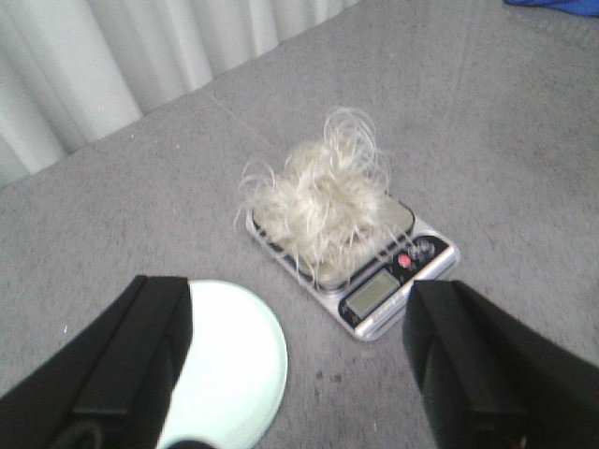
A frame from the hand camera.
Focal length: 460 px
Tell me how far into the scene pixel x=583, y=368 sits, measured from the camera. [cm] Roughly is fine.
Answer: About 7 centimeters
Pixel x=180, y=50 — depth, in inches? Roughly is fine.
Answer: About 27 inches
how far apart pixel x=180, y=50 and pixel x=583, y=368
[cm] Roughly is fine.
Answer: About 71 centimeters
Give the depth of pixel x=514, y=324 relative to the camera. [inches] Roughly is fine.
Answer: About 3 inches
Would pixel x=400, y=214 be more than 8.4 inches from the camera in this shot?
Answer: Yes
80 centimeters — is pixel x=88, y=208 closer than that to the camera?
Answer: Yes
